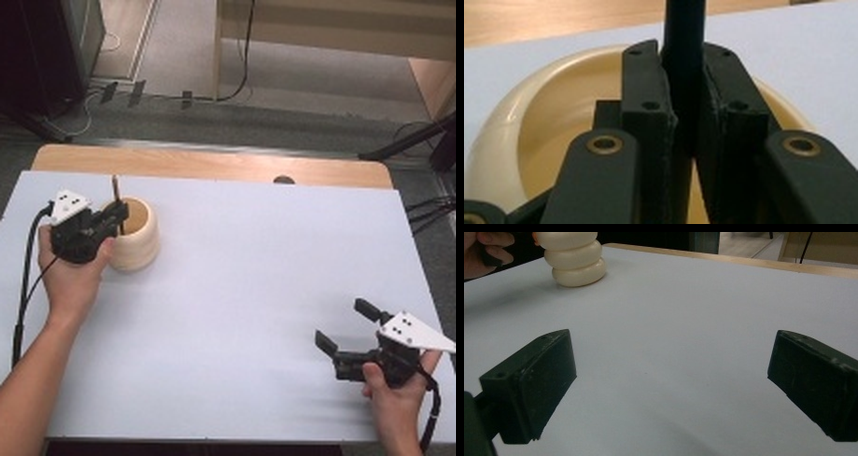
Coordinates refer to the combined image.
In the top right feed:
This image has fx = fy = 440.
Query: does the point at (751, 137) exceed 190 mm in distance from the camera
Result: Nope
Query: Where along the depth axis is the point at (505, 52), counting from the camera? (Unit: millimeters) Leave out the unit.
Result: 273
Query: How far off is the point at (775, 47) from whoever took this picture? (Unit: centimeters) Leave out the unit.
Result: 33.7
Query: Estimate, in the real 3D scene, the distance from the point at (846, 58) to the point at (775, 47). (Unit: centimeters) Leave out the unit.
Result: 5.7
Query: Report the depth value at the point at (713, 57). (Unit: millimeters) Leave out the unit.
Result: 101
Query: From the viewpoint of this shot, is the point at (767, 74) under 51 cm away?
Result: Yep
